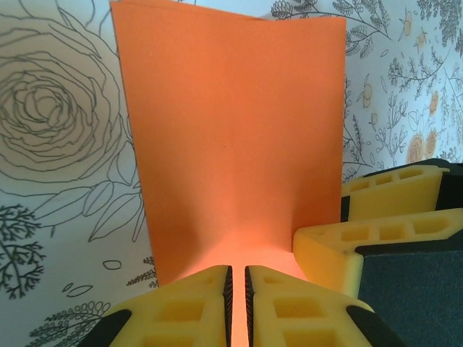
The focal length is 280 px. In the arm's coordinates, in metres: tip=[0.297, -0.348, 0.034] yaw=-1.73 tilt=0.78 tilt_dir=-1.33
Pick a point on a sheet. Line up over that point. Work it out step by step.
Sheet: pixel (231, 129)
Spot straight below the gripper: (209, 260)
Offset right in the image ≈ 0.010 m
Offset up in the image ≈ 0.048 m
Image right, in the arm's axes = (cos(yaw), sin(yaw)) = (cos(-1.73), sin(-1.73)) = (-0.159, -0.987)
Image up, in the arm's axes = (-sin(yaw), cos(yaw)) = (0.987, -0.159)
Move = offset right × image right + offset up × image up = 0.010 × (-0.159, -0.987) + 0.048 × (0.987, -0.159) = (0.046, -0.018) m
Target = tip + move = (0.297, -0.348) + (0.046, -0.018) = (0.343, -0.366) m
Distance to move = √(0.046² + (-0.018)²) = 0.049 m
Lined up before moving (within 0.02 m)? 0.049 ≥ 0.02, so no
